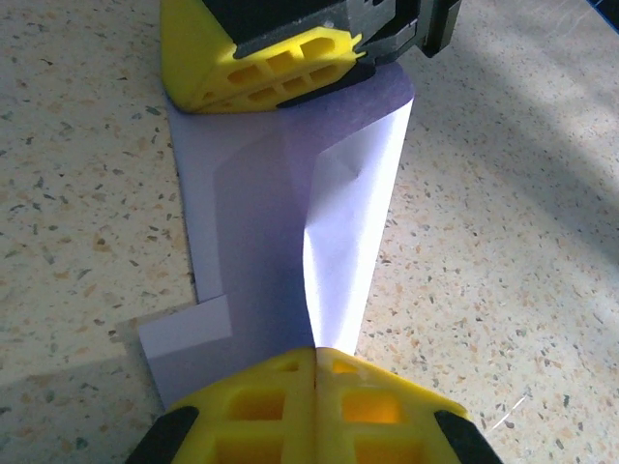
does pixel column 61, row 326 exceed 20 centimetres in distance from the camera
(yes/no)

no

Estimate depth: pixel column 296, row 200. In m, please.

Around 0.131 metres.

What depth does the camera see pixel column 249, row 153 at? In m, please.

About 0.134 metres from the camera.

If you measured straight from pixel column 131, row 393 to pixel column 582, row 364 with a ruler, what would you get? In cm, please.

Approximately 17.1 centimetres.

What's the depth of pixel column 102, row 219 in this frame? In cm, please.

About 10.3 centimetres from the camera.

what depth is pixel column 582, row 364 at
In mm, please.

Close to 156 millimetres.

